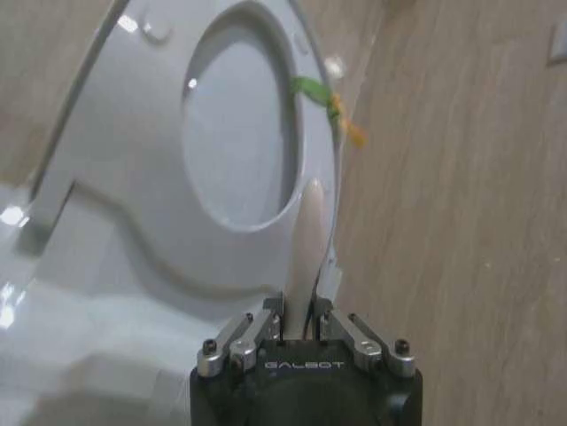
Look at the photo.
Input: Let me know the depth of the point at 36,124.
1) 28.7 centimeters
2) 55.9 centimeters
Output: 2) 55.9 centimeters
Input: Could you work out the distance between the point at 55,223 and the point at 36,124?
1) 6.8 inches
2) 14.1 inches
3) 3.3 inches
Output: 2) 14.1 inches
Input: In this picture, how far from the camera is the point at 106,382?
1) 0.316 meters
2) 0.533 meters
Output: 1) 0.316 meters
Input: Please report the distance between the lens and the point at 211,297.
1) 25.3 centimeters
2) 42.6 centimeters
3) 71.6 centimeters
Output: 2) 42.6 centimeters
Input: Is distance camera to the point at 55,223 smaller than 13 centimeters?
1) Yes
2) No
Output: 2) No
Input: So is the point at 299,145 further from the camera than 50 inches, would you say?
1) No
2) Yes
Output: 1) No
